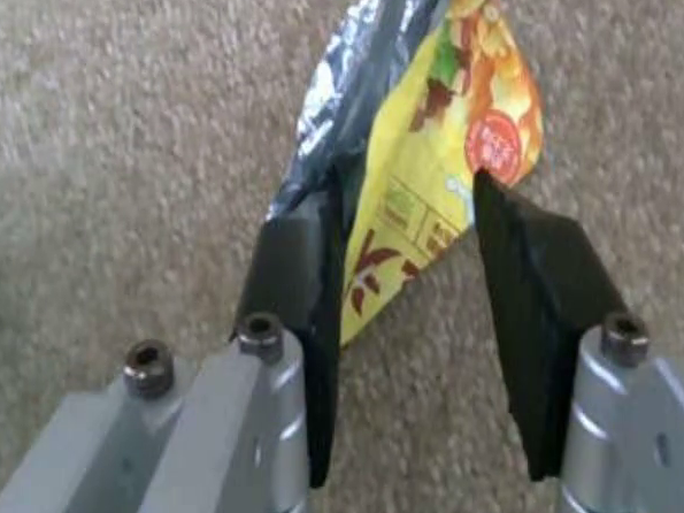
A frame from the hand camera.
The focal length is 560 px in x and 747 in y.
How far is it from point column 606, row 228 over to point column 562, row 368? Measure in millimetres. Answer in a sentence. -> The actual distance between point column 606, row 228 and point column 562, row 368 is close to 52 mm.
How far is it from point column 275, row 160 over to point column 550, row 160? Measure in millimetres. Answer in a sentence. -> The actual distance between point column 275, row 160 and point column 550, row 160 is close to 71 mm.
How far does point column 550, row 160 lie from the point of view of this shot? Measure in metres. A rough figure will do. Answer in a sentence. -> Along the camera's viewing axis, point column 550, row 160 is 0.14 m out.
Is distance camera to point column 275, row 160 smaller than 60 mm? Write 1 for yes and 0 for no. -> 0
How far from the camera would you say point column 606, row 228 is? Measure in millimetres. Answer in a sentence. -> The range from the camera to point column 606, row 228 is 130 mm.
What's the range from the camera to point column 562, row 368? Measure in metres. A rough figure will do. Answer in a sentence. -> The camera sees point column 562, row 368 at a depth of 0.09 m.
